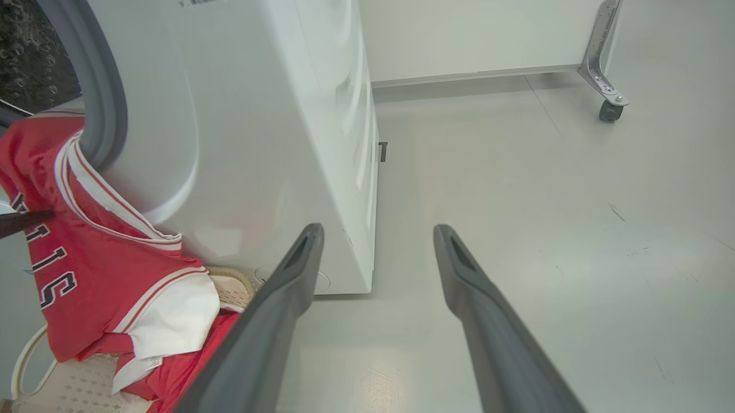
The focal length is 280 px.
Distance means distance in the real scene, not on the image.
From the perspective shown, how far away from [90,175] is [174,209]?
0.247 feet

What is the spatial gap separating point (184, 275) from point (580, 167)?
29.55 inches

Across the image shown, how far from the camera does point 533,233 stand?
500 millimetres

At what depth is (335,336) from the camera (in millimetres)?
438

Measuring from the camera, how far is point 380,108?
0.89 meters

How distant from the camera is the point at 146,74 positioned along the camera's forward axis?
0.20 m

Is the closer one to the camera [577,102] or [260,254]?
[260,254]

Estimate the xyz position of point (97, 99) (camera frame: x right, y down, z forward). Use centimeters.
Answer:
(-20.9, -10.0, 21.2)

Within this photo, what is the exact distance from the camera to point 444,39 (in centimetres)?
70.1

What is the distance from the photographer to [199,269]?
364 mm

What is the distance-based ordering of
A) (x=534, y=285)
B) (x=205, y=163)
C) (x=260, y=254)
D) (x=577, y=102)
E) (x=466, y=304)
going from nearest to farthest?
(x=466, y=304), (x=205, y=163), (x=260, y=254), (x=534, y=285), (x=577, y=102)

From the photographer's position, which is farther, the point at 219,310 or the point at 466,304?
the point at 219,310

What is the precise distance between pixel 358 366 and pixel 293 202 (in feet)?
0.87

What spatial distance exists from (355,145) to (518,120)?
548 millimetres

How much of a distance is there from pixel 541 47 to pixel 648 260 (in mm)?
582

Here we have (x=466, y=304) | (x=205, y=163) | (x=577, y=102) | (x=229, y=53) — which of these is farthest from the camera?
(x=577, y=102)

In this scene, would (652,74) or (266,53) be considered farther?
(652,74)

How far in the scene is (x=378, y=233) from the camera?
557mm

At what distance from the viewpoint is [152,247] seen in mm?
309

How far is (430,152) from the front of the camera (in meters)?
0.70

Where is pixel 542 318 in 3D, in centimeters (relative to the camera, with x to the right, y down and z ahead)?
(25.9, 13.3, 40.1)

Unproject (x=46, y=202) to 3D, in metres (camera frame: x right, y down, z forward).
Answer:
(-0.320, -0.025, 0.269)

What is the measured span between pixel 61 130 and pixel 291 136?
0.25 m
